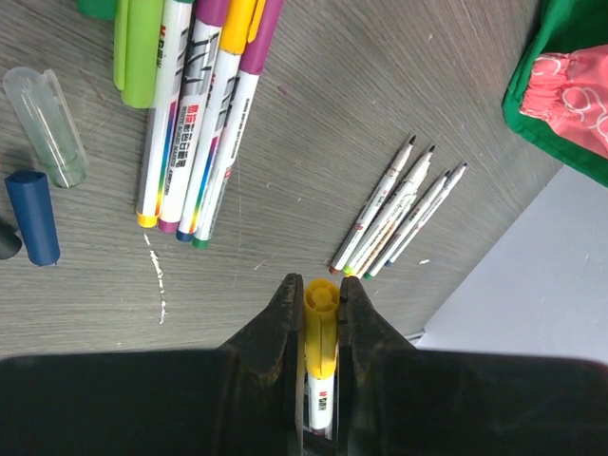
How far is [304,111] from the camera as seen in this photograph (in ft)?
0.738

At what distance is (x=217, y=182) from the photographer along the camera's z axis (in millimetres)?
203

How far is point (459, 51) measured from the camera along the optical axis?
0.281m

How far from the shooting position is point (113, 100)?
0.159 metres

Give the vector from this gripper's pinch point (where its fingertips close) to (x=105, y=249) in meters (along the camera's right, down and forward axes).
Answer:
(-0.100, -0.009, 0.051)

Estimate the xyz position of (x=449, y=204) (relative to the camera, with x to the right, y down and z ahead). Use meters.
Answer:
(0.167, -0.027, 0.461)

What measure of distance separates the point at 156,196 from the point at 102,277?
5.9 cm

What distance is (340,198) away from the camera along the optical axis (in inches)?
11.98

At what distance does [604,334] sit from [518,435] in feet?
2.604

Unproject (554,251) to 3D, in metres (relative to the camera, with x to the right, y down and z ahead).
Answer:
(0.443, 0.041, 0.701)

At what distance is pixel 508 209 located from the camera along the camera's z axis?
2.129 ft

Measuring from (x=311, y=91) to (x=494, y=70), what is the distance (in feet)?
0.644

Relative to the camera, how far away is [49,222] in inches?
6.34

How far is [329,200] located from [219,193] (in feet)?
0.352

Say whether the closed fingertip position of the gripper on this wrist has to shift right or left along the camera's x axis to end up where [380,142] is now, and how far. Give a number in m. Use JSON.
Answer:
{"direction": "right", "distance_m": 0.049}

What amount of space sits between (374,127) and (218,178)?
4.87 inches

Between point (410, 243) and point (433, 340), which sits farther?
point (433, 340)

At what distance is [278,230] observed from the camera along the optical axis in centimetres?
28.0

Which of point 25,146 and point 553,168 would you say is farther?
point 553,168

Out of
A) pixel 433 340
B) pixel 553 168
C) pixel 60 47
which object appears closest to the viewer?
pixel 60 47

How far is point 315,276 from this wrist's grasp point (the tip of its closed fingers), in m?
0.214

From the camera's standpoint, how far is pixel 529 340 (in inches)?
27.69

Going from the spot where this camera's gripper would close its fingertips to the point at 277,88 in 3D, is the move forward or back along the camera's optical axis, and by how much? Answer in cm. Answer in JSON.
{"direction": "forward", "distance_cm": 5.4}

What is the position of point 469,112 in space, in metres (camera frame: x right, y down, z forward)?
(0.144, -0.100, 0.348)

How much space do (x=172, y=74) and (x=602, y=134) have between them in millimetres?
355

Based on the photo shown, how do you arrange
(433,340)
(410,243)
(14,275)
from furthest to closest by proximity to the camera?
(433,340) > (410,243) > (14,275)

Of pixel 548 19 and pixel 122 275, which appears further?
pixel 548 19
